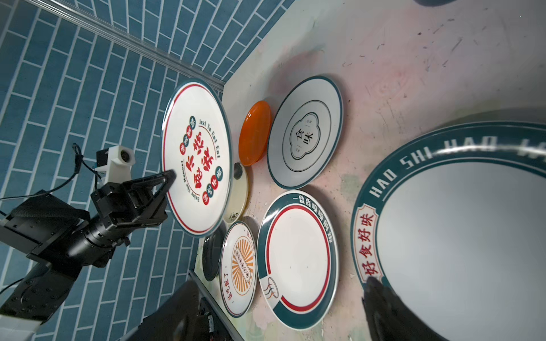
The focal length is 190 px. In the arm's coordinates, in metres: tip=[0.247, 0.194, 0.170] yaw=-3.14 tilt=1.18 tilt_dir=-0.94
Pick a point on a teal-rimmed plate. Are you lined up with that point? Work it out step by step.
Teal-rimmed plate: pixel (448, 231)
Spot straight below the gripper: (412, 273)
Error right in the picture ≈ 0.036 m
Error up in the picture ≈ 0.033 m
Picture right, in the arm's axes = (cos(yaw), sin(yaw)) = (cos(-3.14), sin(-3.14)) = (-1.000, -0.002)
Picture up, in the arm's axes = (-sin(yaw), cos(yaw)) = (0.002, -1.000)
Move = error right * picture right + error up * picture up = 0.036 * (-1.000, -0.002) + 0.033 * (0.002, -1.000) = (-0.036, -0.033) m
New position = tip + move = (0.247, 0.194) + (-0.036, -0.033) = (0.211, 0.161) m
Length of the move = sqrt((-0.036)^2 + (-0.033)^2) = 0.049 m
Lined up (within 0.02 m)? 0.049 >= 0.02, so no
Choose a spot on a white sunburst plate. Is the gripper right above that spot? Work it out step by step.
White sunburst plate: pixel (237, 263)
Spot straight below the gripper: (412, 273)
Error right in the picture ≈ -0.367 m
Error up in the picture ≈ 0.006 m
Picture right, in the arm's axes = (cos(yaw), sin(yaw)) = (cos(-3.14), sin(-3.14)) = (-1.000, -0.002)
Picture up, in the arm's axes = (-sin(yaw), cos(yaw)) = (0.002, -1.000)
Move = error right * picture right + error up * picture up = -0.367 * (-1.000, -0.002) + 0.006 * (0.002, -1.000) = (0.367, -0.005) m
New position = tip + move = (0.247, 0.194) + (0.367, -0.005) = (0.614, 0.189) m
Length of the move = sqrt(0.367^2 + (-0.005)^2) = 0.367 m
Lined up (within 0.02 m)? 0.367 >= 0.02, so no
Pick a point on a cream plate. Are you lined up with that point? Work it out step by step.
Cream plate: pixel (196, 153)
Spot straight below the gripper: (412, 273)
Error right in the picture ≈ -0.178 m
Error up in the picture ≈ 0.145 m
Picture right, in the arm's axes = (cos(yaw), sin(yaw)) = (cos(-3.14), sin(-3.14)) = (-1.000, -0.002)
Picture up, in the arm's axes = (-sin(yaw), cos(yaw)) = (0.002, -1.000)
Move = error right * picture right + error up * picture up = -0.178 * (-1.000, -0.002) + 0.145 * (0.002, -1.000) = (0.178, -0.145) m
New position = tip + move = (0.247, 0.194) + (0.178, -0.145) = (0.425, 0.049) m
Length of the move = sqrt(0.178^2 + (-0.145)^2) = 0.230 m
Lined up (within 0.02 m)? 0.230 >= 0.02, so no
